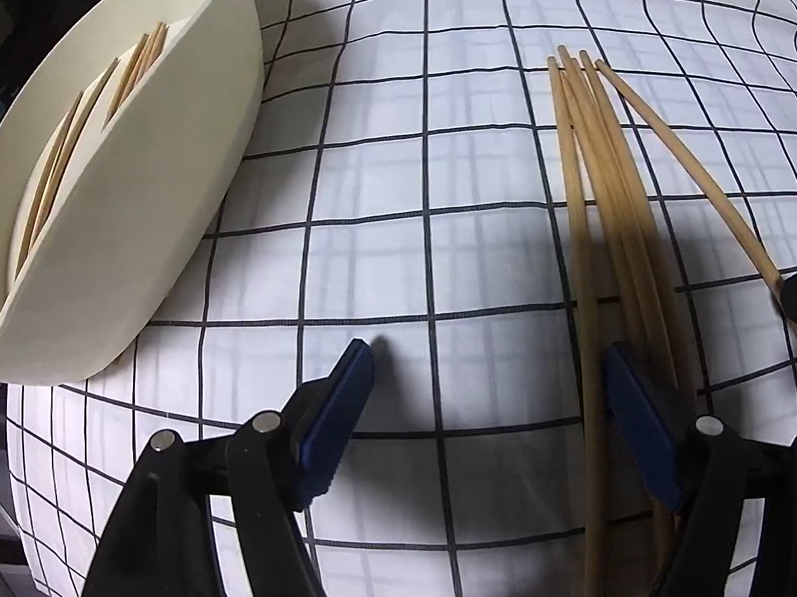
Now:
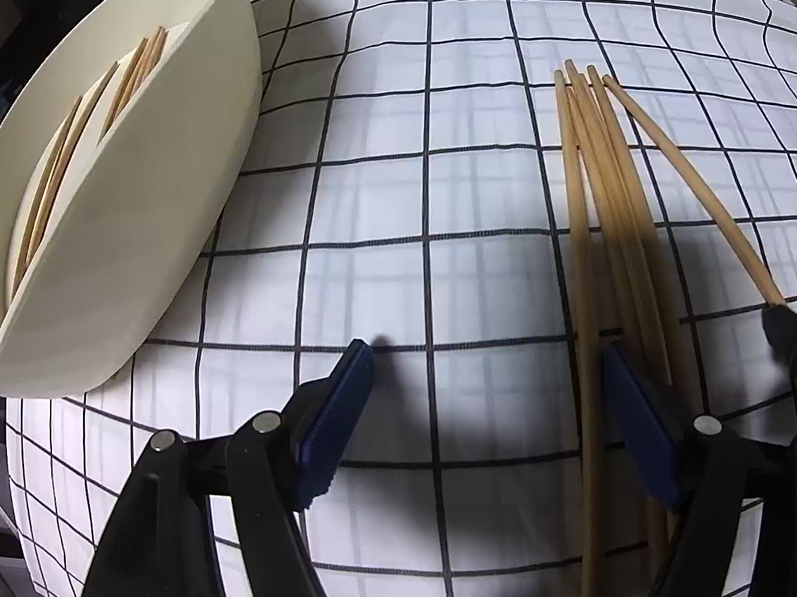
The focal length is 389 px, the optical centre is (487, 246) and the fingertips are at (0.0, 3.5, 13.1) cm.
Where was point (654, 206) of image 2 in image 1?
[647, 181]
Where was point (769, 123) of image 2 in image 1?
[758, 105]
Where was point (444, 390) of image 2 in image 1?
[446, 358]
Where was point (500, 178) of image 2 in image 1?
[497, 155]
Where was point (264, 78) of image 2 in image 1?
[266, 68]
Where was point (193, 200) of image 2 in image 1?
[199, 180]
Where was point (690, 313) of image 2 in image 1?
[685, 282]
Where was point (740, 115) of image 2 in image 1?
[729, 97]
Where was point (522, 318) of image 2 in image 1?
[521, 287]
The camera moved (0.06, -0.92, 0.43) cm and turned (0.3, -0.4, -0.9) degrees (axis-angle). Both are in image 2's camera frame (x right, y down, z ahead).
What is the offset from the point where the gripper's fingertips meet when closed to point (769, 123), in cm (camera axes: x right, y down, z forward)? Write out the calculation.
Same point in image 1: (758, 105)
Lens distortion: too large to triangulate
Depth by eye ≈ 17.2 cm
Right of the camera ≈ 16.3 cm
Down from the camera ≈ -7.1 cm
From the fingertips = (right, down, depth) − fingertips = (16.3, -7.1, 17.2) − (0.0, 3.5, 13.1) = (16.3, -10.6, 4.1) cm
Between the fingers? no
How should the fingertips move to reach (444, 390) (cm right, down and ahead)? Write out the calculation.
Same point in image 1: (446, 358)
Lens distortion: too large to triangulate
Depth by eye ≈ 11.8 cm
Right of the camera ≈ -1.4 cm
Down from the camera ≈ 4.6 cm
From the fingertips = (right, down, depth) − fingertips = (-1.4, 4.6, 11.8) − (0.0, 3.5, 13.1) = (-1.4, 1.1, -1.3) cm
Between the fingers? yes
